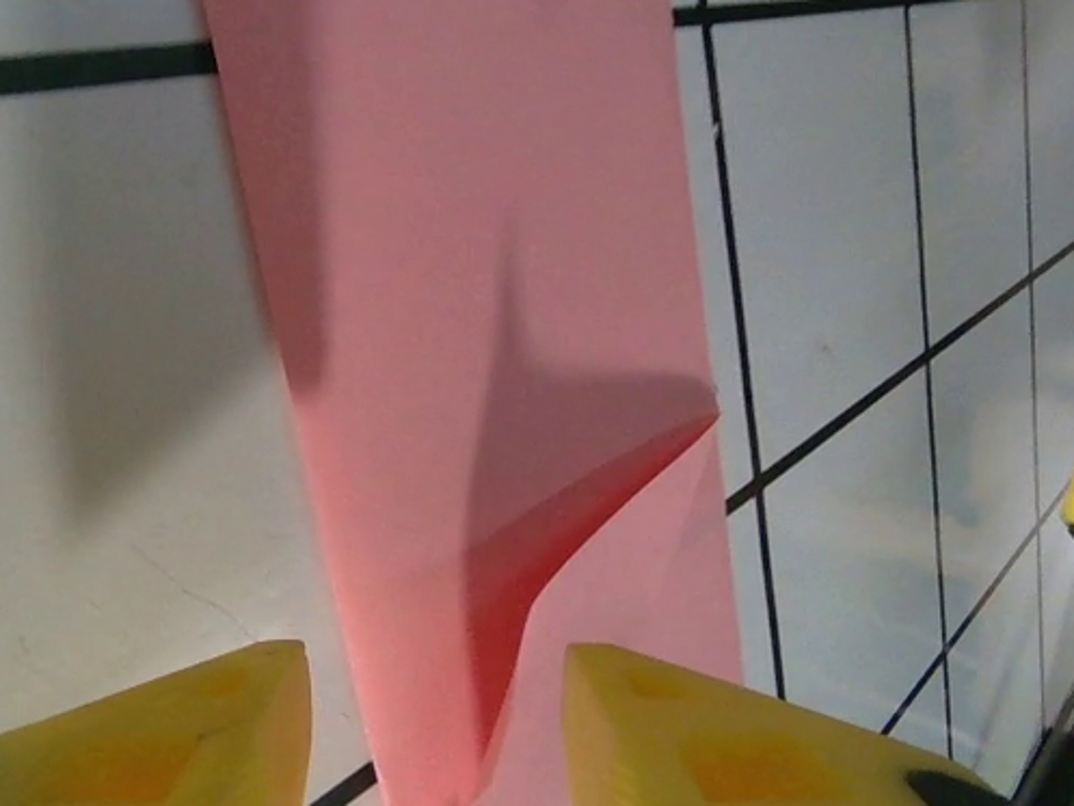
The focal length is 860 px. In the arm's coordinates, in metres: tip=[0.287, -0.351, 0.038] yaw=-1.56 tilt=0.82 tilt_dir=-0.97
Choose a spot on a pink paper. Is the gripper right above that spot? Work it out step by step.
Pink paper: at (446, 44)
Spot straight below the gripper: (295, 624)
Error right in the image ≈ 0.026 m
Error up in the image ≈ 0.081 m
Image right, in the arm's axes = (cos(yaw), sin(yaw)) = (cos(-1.56), sin(-1.56)) = (0.011, -1.000)
Image up, in the arm's axes = (-sin(yaw), cos(yaw)) = (1.000, 0.011)
Move = error right × image right + error up × image up = 0.026 × (0.011, -1.000) + 0.081 × (1.000, 0.011) = (0.081, -0.025) m
Goal = tip + move = (0.287, -0.351) + (0.081, -0.025) = (0.368, -0.376) m
Length of the move = √(0.081² + (-0.025)²) = 0.085 m
Lined up (within 0.02 m)? 0.085 ≥ 0.02, so no
